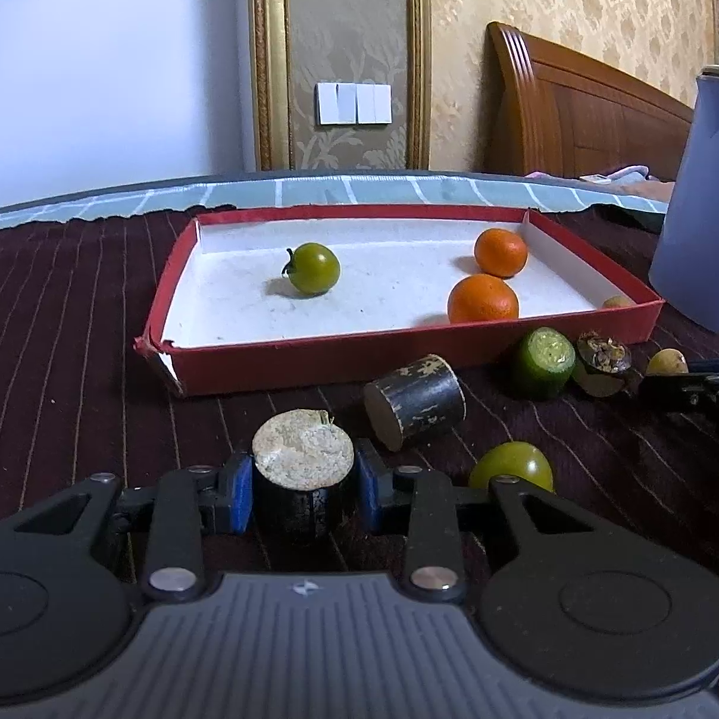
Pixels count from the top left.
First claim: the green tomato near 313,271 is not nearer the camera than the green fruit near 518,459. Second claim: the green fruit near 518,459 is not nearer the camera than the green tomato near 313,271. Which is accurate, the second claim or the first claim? the first claim
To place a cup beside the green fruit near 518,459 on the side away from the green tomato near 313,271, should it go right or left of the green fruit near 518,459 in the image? right
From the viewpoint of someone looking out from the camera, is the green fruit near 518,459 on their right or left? right
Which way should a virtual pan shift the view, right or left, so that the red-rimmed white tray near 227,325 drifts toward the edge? right
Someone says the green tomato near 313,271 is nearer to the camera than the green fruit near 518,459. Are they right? no
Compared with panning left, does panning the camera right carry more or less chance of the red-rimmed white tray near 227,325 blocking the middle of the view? less
